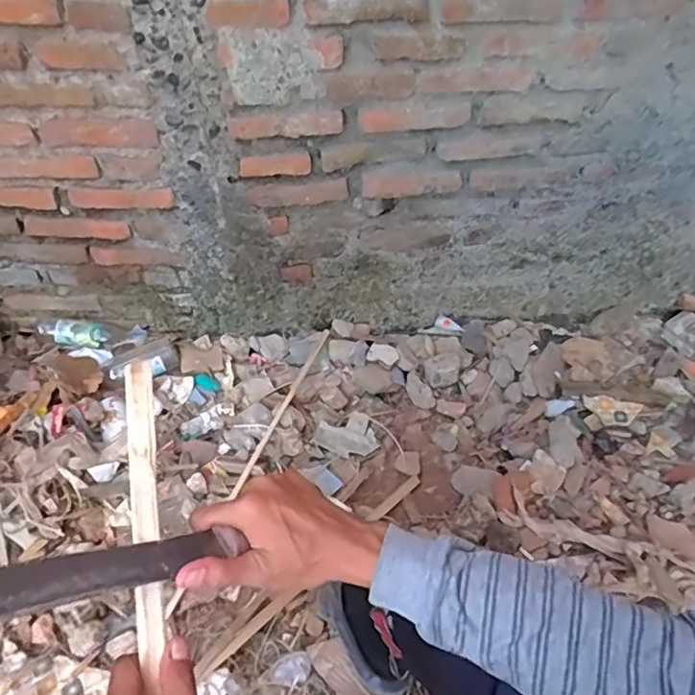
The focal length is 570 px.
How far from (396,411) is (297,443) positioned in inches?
10.56

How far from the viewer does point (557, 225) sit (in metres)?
1.37

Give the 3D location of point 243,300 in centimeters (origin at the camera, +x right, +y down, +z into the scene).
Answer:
(-24.9, -11.2, 135.5)

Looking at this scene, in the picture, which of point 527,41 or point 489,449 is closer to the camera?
point 527,41

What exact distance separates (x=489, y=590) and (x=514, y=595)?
1.8 cm

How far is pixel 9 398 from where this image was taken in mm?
1223

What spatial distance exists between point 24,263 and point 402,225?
34.21 inches

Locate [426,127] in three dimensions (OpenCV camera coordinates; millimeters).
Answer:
(161, -448, 1151)

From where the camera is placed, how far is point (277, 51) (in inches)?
39.77

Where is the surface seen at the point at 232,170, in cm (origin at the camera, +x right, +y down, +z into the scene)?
(-23.3, -35.9, 114.8)

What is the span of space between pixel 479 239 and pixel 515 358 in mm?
310

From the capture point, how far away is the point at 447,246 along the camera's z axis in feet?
4.45

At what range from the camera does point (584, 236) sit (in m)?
1.39

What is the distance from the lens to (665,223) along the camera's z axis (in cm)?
141.4

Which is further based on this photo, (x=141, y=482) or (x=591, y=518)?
(x=591, y=518)

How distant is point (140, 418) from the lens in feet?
1.46

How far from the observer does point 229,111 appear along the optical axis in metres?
1.07

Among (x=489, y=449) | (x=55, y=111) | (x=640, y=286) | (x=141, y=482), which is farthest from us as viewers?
(x=640, y=286)

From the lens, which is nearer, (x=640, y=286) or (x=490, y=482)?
(x=490, y=482)

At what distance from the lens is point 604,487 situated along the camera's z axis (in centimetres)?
117.8

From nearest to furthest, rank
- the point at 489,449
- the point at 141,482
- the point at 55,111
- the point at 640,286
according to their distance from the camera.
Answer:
the point at 141,482, the point at 55,111, the point at 489,449, the point at 640,286

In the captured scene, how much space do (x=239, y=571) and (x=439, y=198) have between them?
3.464ft

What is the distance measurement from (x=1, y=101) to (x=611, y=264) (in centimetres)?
141.0
